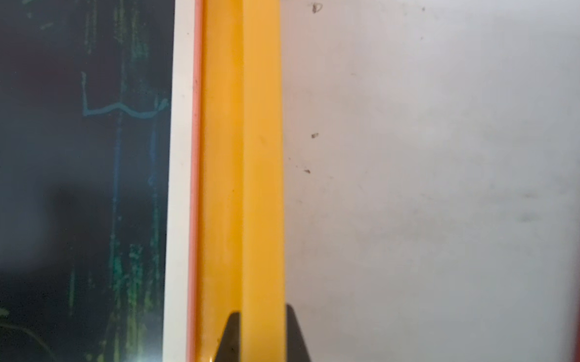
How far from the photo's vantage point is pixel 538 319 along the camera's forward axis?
0.407ft

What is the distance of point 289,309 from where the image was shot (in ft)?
0.307

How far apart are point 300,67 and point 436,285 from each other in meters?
0.090

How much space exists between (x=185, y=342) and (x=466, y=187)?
11.3 centimetres

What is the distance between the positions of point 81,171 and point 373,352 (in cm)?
12.1

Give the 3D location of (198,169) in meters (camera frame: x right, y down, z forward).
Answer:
(-0.034, -0.004, 0.116)

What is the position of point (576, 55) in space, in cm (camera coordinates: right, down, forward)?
(10.3, -4.3, 12.9)

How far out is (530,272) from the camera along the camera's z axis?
0.410 ft

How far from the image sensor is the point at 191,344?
11.7cm

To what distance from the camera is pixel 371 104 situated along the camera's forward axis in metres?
0.130

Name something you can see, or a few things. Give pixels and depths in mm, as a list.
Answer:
- tablet (6,123): 111 mm

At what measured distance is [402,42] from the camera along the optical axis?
13.1cm

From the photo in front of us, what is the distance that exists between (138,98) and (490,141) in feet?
0.423

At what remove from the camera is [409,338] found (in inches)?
4.92

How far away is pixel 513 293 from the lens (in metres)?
0.125
